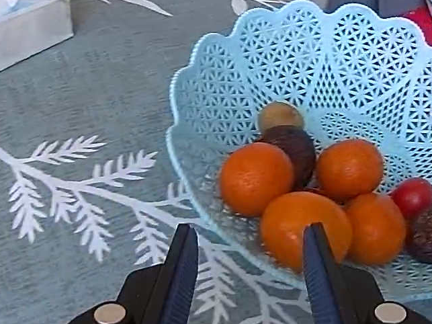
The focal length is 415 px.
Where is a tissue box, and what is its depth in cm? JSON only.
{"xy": [3, 16], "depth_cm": 25.6}
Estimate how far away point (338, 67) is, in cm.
29.9
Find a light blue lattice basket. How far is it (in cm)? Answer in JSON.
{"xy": [355, 63], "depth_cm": 29.8}
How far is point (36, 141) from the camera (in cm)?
23.7
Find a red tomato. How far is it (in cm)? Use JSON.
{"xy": [413, 197], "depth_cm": 22.2}
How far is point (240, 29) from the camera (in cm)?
26.8
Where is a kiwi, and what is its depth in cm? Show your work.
Pixel: (279, 115)
Opposite edges: (258, 119), (299, 113)
Size in the image = sqrt((299 - 258)^2 + (119 - 113)^2) = 41 px
Physical size ≈ 2.6 cm
Distance from the camera = focal length * physical size / size in the image = 415 * 2.6 / 41 = 26.3 cm
